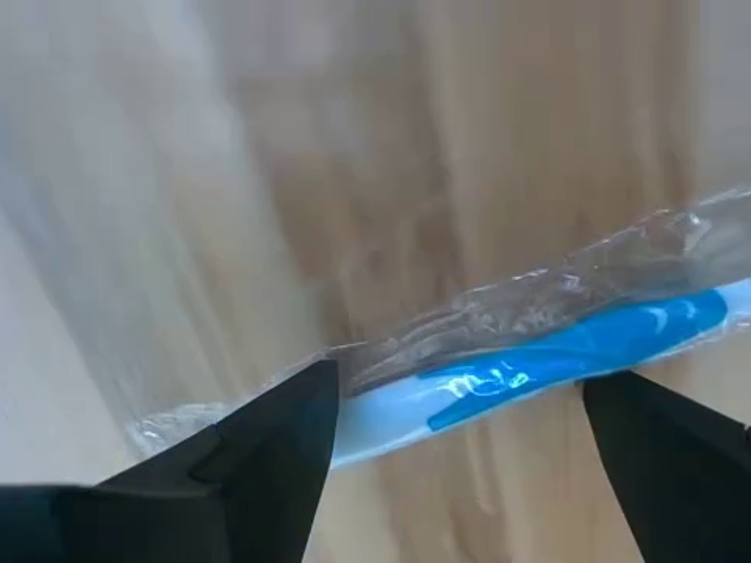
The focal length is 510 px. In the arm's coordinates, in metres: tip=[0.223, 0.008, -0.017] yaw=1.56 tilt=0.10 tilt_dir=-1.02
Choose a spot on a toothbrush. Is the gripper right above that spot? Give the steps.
Toothbrush: at (628, 335)
Spot straight below the gripper: (473, 374)
Offset right in the picture ≈ 0.029 m
Offset up in the picture ≈ 0.013 m
Picture right, in the arm's axes = (cos(yaw), sin(yaw)) = (cos(1.56), sin(1.56)) = (0.011, 1.000)
Picture up, in the arm's axes = (-sin(yaw), cos(yaw)) = (-1.000, 0.011)
Move = offset right × picture right + offset up × picture up = 0.029 × (0.011, 1.000) + 0.013 × (-1.000, 0.011) = (-0.013, 0.029) m
New position = tip + move = (0.223, 0.008) + (-0.013, 0.029) = (0.210, 0.037) m
Length of the move = √((-0.013)² + 0.029²) = 0.032 m
Lined up (within 0.02 m)? 0.032 ≥ 0.02, so no
